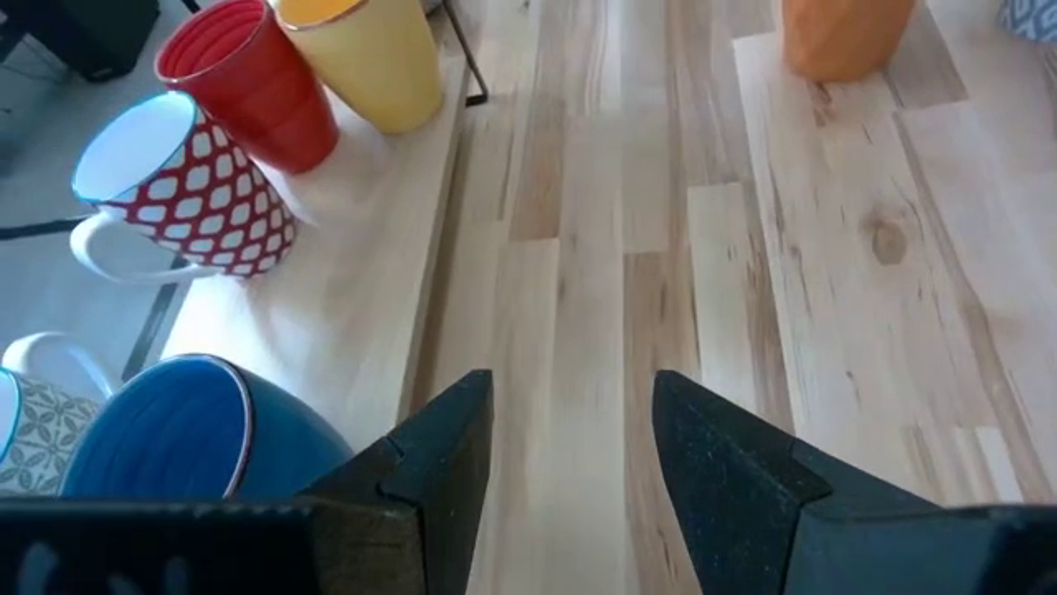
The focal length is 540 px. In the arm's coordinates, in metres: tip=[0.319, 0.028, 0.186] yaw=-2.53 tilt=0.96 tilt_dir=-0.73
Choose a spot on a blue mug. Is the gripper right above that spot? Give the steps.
Blue mug: pixel (203, 435)
Spot straight below the gripper: (672, 541)
Offset right in the picture: about -0.193 m
Offset up in the picture: about 0.036 m
Picture right, in the arm's axes = (cos(yaw), sin(yaw)) = (cos(-2.53), sin(-2.53)) = (-0.819, -0.574)
Picture up, in the arm's axes = (-sin(yaw), cos(yaw)) = (0.574, -0.819)
Move = offset right * picture right + offset up * picture up = -0.193 * (-0.819, -0.574) + 0.036 * (0.574, -0.819) = (0.179, 0.081) m
Goal = tip + move = (0.319, 0.028) + (0.179, 0.081) = (0.498, 0.109) m
Length of the move = sqrt(0.179^2 + 0.081^2) = 0.196 m
Lined up (within 0.02 m)? 0.196 >= 0.02, so no
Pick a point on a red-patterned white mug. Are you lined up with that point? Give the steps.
Red-patterned white mug: pixel (167, 176)
Spot straight below the gripper: (672, 541)
Offset right in the picture: about -0.233 m
Offset up in the picture: about 0.172 m
Picture right, in the arm's axes = (cos(yaw), sin(yaw)) = (cos(-2.53), sin(-2.53)) = (-0.819, -0.574)
Picture up, in the arm's axes = (-sin(yaw), cos(yaw)) = (0.574, -0.819)
Move = offset right * picture right + offset up * picture up = -0.233 * (-0.819, -0.574) + 0.172 * (0.574, -0.819) = (0.290, -0.007) m
Goal = tip + move = (0.319, 0.028) + (0.290, -0.007) = (0.609, 0.021) m
Length of the move = sqrt(0.290^2 + (-0.007)^2) = 0.290 m
Lined up (within 0.02 m)? 0.290 >= 0.02, so no
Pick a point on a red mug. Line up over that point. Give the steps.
Red mug: pixel (228, 60)
Spot straight below the gripper: (672, 541)
Offset right in the picture: about -0.214 m
Offset up in the picture: about 0.257 m
Picture right, in the arm's axes = (cos(yaw), sin(yaw)) = (cos(-2.53), sin(-2.53)) = (-0.819, -0.574)
Picture up, in the arm's axes = (-sin(yaw), cos(yaw)) = (0.574, -0.819)
Move = offset right * picture right + offset up * picture up = -0.214 * (-0.819, -0.574) + 0.257 * (0.574, -0.819) = (0.323, -0.088) m
Goal = tip + move = (0.319, 0.028) + (0.323, -0.088) = (0.642, -0.060) m
Length of the move = sqrt(0.323^2 + (-0.088)^2) = 0.335 m
Lined up to begin with (within 0.02 m)? 0.335 >= 0.02, so no
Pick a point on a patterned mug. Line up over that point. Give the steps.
Patterned mug: pixel (45, 415)
Spot straight below the gripper: (672, 541)
Offset right in the picture: about -0.251 m
Offset up in the picture: about 0.041 m
Picture right, in the arm's axes = (cos(yaw), sin(yaw)) = (cos(-2.53), sin(-2.53)) = (-0.819, -0.574)
Picture up, in the arm's axes = (-sin(yaw), cos(yaw)) = (0.574, -0.819)
Move = offset right * picture right + offset up * picture up = -0.251 * (-0.819, -0.574) + 0.041 * (0.574, -0.819) = (0.229, 0.110) m
Goal = tip + move = (0.319, 0.028) + (0.229, 0.110) = (0.548, 0.138) m
Length of the move = sqrt(0.229^2 + 0.110^2) = 0.254 m
Lined up to begin with (within 0.02 m)? 0.254 >= 0.02, so no
